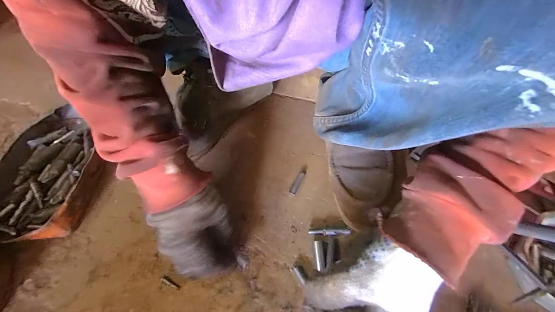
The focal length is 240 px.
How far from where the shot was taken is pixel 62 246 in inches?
14.49

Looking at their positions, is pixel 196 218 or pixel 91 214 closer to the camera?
pixel 196 218

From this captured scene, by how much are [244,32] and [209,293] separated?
1.053ft

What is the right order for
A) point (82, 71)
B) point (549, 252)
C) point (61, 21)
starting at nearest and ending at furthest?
point (61, 21)
point (82, 71)
point (549, 252)

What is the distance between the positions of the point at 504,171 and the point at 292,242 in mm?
258

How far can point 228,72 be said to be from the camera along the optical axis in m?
0.224

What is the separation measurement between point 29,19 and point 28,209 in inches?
12.67

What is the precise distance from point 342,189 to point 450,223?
0.488 feet

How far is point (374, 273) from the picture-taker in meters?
0.207

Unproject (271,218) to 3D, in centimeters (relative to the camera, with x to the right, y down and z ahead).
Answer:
(-0.9, 9.9, 38.4)

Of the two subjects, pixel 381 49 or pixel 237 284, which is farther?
pixel 237 284

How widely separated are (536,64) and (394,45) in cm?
6.4

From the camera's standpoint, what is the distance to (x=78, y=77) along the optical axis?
0.723 ft

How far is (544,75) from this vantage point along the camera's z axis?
7.4cm

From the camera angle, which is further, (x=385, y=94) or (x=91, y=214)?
(x=91, y=214)

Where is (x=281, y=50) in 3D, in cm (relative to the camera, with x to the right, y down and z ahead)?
(0.3, -7.1, 16.4)

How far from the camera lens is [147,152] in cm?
25.4

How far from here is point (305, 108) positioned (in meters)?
0.488

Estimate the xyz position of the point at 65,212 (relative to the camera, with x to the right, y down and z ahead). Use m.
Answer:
(-0.310, 0.083, 0.357)

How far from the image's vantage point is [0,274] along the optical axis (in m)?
0.315

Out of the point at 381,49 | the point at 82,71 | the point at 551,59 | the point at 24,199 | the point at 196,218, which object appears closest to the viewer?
the point at 551,59

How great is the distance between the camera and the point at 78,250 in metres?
0.358

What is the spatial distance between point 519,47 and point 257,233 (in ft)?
1.157
